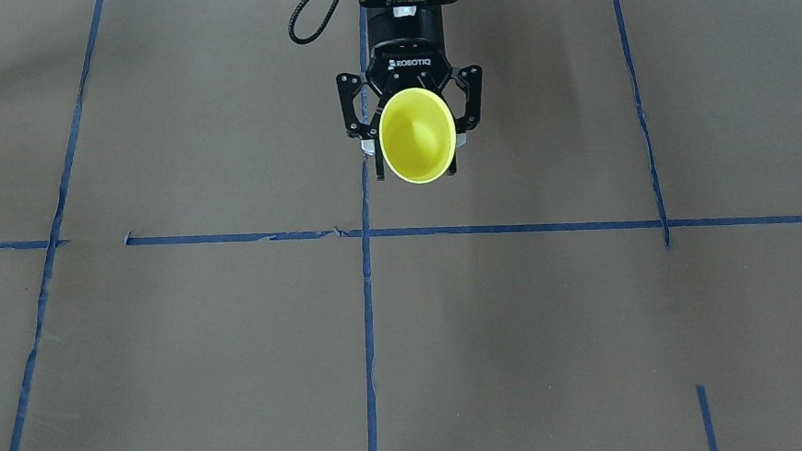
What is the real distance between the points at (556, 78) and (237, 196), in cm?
48.8
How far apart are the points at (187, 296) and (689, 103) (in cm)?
74.5
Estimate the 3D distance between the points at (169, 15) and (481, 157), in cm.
51.6
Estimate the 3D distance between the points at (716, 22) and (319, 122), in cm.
64.2
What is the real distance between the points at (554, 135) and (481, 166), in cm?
11.9
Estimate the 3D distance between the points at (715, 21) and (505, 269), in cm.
54.2
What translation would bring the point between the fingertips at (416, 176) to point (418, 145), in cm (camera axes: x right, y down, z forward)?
0.1, -2.9, -4.1
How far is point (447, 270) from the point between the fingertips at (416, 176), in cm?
25.2
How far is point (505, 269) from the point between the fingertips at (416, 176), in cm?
27.6
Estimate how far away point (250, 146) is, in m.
0.879
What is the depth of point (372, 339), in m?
0.780
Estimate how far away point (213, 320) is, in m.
0.781
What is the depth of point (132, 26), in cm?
95.3
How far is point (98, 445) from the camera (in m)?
0.721
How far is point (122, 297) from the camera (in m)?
0.787
